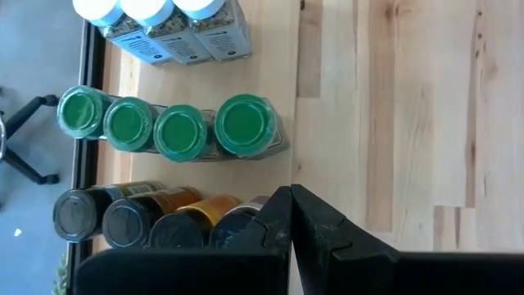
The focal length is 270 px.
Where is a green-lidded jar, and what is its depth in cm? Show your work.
Position in the image: (250, 131)
Edge pixels: (218, 139), (278, 115)
Size in pixels = √((278 - 218)² + (139 - 115)²) = 65 px
Physical size ≈ 4.8 cm
Distance from the camera = focal length × physical size / size in pixels = 270 × 4.8 / 65 = 19.9 cm
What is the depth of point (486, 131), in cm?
29.6
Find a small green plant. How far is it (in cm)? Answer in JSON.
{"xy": [60, 283], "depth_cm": 36.4}
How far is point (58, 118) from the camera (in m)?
0.22
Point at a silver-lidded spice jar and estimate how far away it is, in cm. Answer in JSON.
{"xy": [155, 13], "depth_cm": 21.2}
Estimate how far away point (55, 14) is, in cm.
139.1
